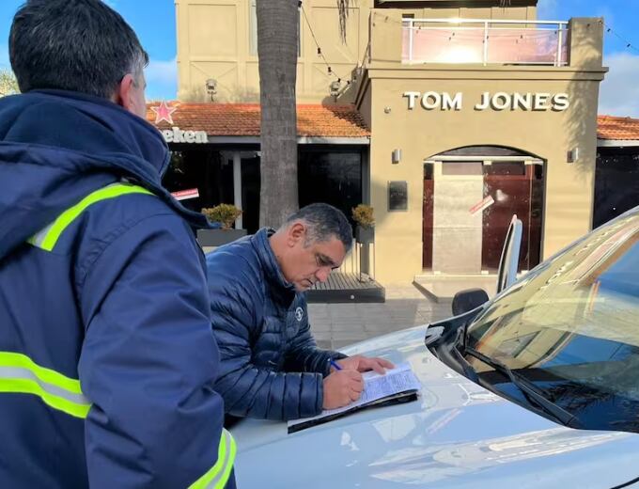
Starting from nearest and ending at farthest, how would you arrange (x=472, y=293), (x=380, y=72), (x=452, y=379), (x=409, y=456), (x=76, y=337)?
(x=76, y=337) → (x=409, y=456) → (x=452, y=379) → (x=472, y=293) → (x=380, y=72)

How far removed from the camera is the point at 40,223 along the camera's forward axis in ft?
2.71

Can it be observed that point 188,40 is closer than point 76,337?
No

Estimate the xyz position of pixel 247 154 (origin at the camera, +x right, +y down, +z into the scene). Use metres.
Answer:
(-1.64, -2.05, 11.35)

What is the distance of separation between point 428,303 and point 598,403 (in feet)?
23.8

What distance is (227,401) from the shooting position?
1627mm

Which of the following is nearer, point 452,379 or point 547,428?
point 547,428

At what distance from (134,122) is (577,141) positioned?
11.5 metres

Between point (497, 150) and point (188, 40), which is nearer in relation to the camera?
point (497, 150)

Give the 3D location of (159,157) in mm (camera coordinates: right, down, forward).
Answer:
(-332, -180, 1032)

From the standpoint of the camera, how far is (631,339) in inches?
72.0

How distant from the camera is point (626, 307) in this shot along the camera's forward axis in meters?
2.10

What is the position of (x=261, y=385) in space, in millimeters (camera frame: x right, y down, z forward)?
(-191, 464, 1646)

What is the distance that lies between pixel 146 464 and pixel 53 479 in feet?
0.72

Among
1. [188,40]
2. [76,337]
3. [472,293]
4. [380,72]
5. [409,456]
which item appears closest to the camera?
[76,337]

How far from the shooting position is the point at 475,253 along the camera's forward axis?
35.9 ft

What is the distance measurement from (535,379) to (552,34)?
11099 mm

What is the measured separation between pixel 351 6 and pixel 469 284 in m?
8.34

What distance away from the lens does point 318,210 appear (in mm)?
2021

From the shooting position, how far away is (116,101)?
1.00 metres

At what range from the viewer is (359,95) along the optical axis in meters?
11.8

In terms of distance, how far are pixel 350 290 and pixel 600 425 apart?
275 inches

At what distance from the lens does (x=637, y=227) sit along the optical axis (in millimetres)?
2170
